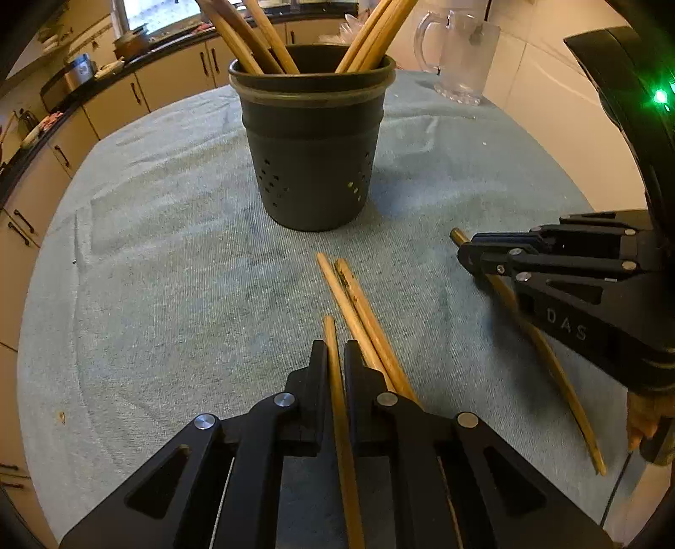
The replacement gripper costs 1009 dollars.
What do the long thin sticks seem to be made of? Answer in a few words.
Wood or bamboo

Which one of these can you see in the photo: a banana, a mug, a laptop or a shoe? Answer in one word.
Mug

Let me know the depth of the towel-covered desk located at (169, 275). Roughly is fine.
6 inches.

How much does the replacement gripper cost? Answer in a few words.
1009 dollars

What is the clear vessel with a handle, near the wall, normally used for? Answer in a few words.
Drinking beverages

